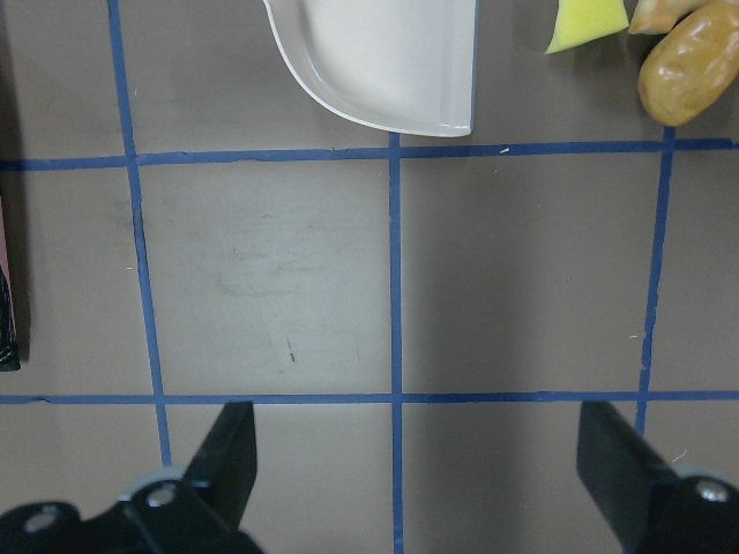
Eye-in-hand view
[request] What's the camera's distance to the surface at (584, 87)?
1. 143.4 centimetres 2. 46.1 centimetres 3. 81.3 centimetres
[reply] 2
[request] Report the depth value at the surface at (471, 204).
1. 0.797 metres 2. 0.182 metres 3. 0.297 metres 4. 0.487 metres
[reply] 4
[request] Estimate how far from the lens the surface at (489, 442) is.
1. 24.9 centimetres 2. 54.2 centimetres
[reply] 2
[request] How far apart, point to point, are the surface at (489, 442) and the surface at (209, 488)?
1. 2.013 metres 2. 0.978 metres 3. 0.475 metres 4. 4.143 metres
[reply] 3
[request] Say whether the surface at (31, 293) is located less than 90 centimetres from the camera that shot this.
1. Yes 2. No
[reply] 1
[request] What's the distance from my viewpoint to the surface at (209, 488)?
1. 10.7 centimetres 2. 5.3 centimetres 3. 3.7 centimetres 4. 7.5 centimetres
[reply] 1
